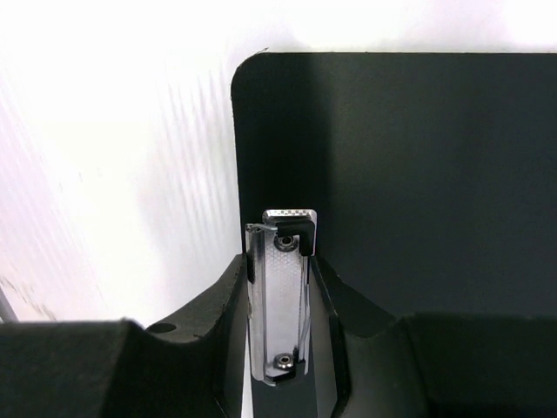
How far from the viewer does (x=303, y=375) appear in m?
0.168

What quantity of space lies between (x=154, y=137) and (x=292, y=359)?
119mm

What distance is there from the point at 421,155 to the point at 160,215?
0.390 ft

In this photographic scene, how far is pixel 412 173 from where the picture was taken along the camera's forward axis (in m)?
0.146

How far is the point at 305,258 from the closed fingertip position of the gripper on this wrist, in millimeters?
13

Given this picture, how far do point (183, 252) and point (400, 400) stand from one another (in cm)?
13.9

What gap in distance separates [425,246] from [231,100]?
0.353 feet

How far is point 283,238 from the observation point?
0.456ft

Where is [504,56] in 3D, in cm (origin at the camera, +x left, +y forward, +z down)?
(-8.4, 12.8, -5.9)

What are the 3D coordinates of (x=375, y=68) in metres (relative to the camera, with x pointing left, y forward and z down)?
(-0.035, 0.130, -0.054)

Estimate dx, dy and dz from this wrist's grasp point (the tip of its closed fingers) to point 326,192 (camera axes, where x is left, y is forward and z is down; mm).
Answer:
(-21, 0, -31)

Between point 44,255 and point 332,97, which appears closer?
point 332,97

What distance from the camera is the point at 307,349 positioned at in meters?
0.162

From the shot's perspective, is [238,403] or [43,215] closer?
[238,403]

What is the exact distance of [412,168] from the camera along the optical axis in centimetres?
14.5

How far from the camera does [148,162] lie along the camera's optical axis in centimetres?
15.0

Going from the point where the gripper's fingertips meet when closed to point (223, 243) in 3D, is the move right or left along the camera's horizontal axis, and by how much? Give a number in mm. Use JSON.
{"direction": "left", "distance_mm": 26}

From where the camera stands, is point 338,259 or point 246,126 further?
point 338,259

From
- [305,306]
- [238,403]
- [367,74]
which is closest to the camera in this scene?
[238,403]

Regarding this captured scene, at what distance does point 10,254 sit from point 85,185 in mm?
59

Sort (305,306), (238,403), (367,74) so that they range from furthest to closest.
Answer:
(305,306)
(367,74)
(238,403)

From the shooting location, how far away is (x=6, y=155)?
0.151m

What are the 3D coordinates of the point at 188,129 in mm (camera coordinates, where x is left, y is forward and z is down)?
(40, 144, -35)

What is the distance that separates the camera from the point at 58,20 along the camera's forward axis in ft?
0.427

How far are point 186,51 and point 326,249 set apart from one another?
0.335 feet

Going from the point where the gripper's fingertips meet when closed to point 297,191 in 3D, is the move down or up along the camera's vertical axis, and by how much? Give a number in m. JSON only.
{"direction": "up", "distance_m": 0.032}

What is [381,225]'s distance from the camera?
6.10 inches
